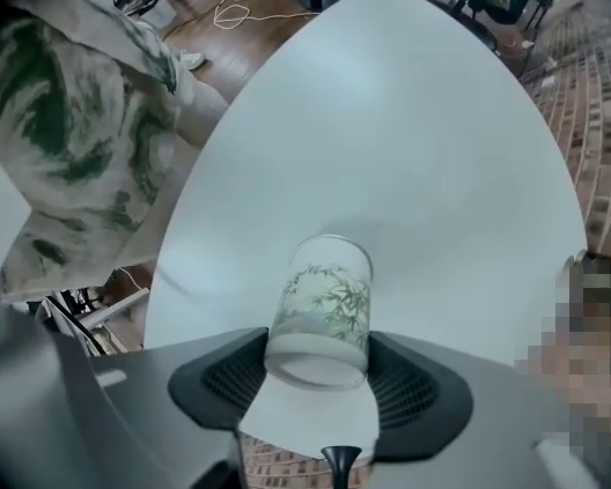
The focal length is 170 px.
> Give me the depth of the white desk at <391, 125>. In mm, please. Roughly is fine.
The white desk at <391, 125> lies at roughly 123 millimeters from the camera.
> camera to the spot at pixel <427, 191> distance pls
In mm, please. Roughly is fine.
By my estimate, the spot at pixel <427, 191> is 132 millimeters from the camera.
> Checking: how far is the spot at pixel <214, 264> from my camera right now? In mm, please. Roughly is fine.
The camera sees the spot at pixel <214, 264> at a depth of 186 millimeters.
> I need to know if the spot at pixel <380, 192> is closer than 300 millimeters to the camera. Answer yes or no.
yes
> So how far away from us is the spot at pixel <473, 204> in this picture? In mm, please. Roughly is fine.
The camera is separated from the spot at pixel <473, 204> by 124 millimeters.
